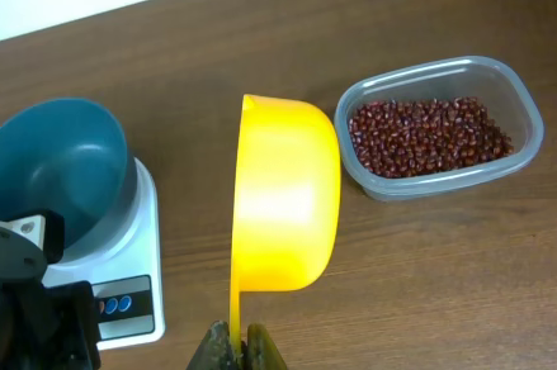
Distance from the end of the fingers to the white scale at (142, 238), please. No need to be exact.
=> 34 cm
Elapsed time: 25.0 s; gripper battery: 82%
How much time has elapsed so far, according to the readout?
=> The elapsed time is 25.0 s.
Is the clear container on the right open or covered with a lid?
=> The clear container is open, with no lid on it.
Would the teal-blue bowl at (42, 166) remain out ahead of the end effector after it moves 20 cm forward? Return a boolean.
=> true
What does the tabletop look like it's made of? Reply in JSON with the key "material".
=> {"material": "wood"}
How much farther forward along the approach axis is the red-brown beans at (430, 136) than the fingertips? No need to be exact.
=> 30 cm
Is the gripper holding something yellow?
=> Yes, it is.
